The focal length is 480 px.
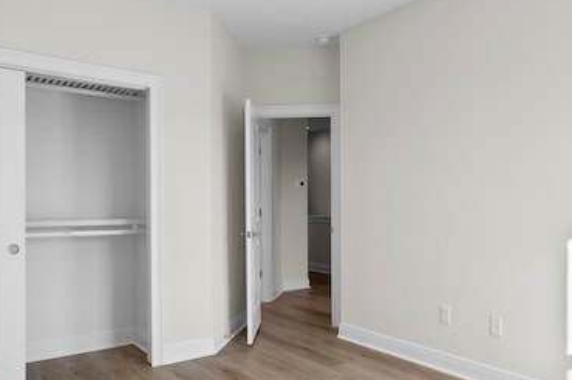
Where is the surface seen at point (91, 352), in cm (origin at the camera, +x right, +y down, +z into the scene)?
(-153, 131, 405)

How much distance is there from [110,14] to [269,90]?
1.66m

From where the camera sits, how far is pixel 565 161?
8.48 ft

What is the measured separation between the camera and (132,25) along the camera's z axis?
12.1 ft

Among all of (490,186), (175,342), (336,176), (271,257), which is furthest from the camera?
(271,257)

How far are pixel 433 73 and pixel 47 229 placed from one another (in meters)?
3.21

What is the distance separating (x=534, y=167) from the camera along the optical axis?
9.01 ft

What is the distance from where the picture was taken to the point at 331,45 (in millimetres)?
4631

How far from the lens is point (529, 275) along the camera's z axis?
276cm

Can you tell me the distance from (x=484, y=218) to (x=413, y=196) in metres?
0.66

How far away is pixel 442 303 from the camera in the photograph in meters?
3.32

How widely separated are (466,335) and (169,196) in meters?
2.41

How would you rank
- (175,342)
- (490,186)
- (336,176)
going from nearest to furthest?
(490,186) < (175,342) < (336,176)

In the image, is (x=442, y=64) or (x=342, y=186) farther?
(x=342, y=186)

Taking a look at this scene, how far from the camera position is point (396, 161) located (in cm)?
374

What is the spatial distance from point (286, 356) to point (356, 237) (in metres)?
1.14

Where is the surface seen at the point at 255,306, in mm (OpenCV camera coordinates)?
(-255, 1062, 4386)

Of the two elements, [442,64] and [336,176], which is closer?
[442,64]

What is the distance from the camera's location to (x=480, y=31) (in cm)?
308

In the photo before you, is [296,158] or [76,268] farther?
[296,158]

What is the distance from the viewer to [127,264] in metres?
4.31

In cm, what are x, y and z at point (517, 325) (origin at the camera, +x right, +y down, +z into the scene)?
(146, 85, 282)

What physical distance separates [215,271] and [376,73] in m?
2.12
